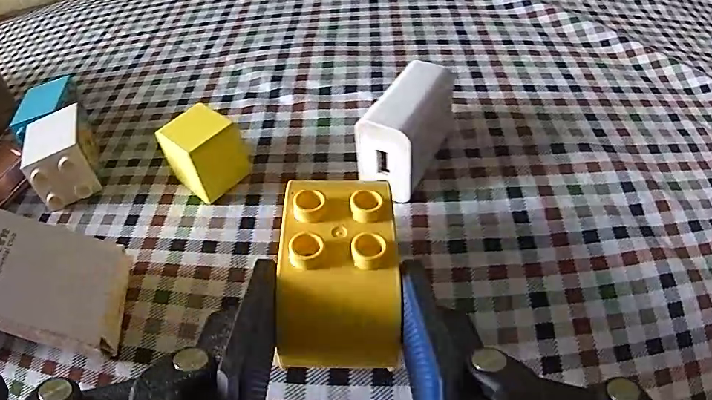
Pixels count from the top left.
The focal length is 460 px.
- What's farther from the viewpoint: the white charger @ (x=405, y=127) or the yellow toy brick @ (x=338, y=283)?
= white charger
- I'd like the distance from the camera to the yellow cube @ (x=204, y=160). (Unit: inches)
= 7.0
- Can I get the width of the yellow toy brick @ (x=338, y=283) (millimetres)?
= 31
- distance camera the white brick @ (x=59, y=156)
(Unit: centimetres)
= 18.2
